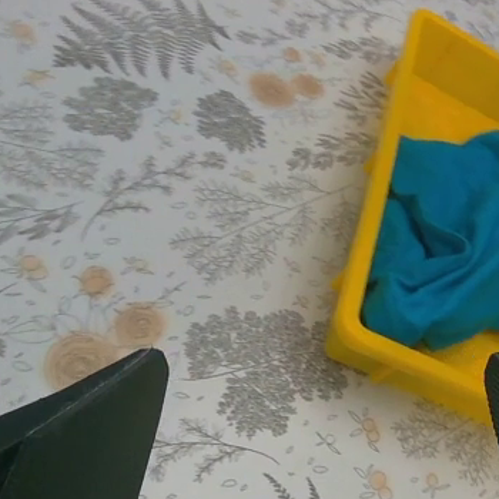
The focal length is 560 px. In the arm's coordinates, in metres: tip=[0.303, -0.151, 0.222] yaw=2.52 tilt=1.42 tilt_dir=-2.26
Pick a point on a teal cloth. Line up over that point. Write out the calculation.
Teal cloth: pixel (485, 218)
Where the gripper would land: (169, 495)
Error right in the image ≈ 0.192 m
Error up in the image ≈ 0.206 m
Image right, in the arm's axes = (cos(yaw), sin(yaw)) = (cos(2.52), sin(2.52)) = (-0.813, 0.582)
Image up, in the arm's axes = (-sin(yaw), cos(yaw)) = (-0.582, -0.813)
Move = error right × image right + error up × image up = 0.192 × (-0.813, 0.582) + 0.206 × (-0.582, -0.813) = (-0.276, -0.056) m
Target = tip + move = (0.303, -0.151) + (-0.276, -0.056) = (0.027, -0.207) m
Distance to move = √((-0.276)² + (-0.056)²) = 0.282 m
Lined up already (within 0.02 m)? 0.282 ≥ 0.02, so no
